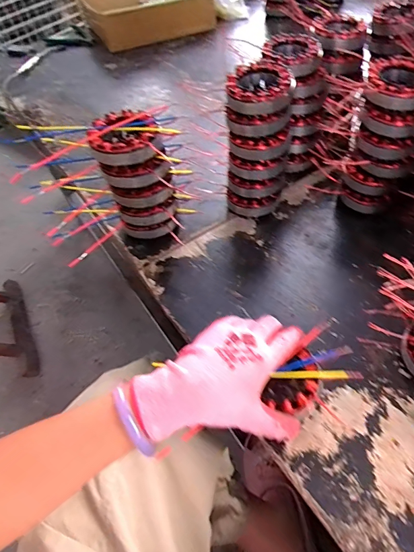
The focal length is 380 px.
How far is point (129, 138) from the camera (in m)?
0.452
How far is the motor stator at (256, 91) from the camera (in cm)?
48.9
